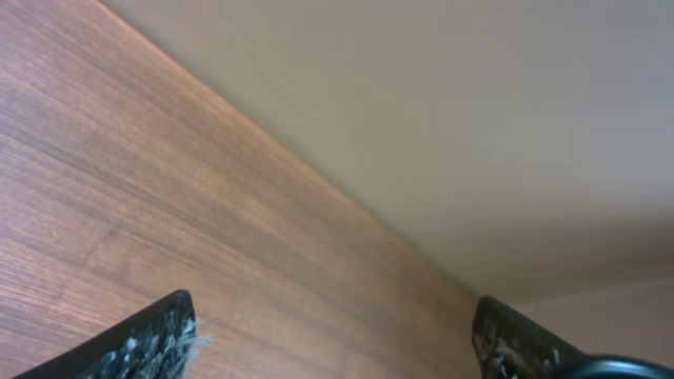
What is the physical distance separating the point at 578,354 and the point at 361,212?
2.139ft

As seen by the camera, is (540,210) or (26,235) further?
(540,210)

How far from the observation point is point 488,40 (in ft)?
1.487

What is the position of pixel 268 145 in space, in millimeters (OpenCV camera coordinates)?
(-121, -77, 594)

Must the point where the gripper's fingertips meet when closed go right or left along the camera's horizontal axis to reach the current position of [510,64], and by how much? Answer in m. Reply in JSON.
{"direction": "right", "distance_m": 0.242}

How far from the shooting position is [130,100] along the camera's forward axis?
17.52 inches

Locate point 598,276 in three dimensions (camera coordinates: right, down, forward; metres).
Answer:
(0.623, 0.205, 0.806)

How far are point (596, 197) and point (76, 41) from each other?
0.858 metres

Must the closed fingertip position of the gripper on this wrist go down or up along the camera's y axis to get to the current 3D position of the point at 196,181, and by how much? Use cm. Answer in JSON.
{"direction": "up", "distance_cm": 4.6}

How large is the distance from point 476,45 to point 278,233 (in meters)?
0.392

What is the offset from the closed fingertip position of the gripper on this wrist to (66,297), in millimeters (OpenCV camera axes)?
(-255, 68, 224)

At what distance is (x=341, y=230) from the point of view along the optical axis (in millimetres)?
647

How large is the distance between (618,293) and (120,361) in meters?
1.052

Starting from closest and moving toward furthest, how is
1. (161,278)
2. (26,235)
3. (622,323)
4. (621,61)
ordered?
(26,235) → (161,278) → (621,61) → (622,323)

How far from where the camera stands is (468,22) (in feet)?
1.443

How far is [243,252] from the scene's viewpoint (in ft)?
1.565

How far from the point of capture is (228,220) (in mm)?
479

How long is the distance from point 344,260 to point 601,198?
0.490m

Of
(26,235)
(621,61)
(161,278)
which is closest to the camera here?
(26,235)

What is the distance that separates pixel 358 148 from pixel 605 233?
21.28 inches

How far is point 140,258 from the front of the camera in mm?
378

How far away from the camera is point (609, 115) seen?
19.87 inches

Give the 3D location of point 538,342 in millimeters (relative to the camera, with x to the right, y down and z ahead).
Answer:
(40, 30, 67)

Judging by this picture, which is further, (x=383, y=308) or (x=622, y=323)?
(x=622, y=323)

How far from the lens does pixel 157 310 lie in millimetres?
78

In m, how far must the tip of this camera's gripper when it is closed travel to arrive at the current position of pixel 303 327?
0.438

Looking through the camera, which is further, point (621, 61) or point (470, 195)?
point (470, 195)
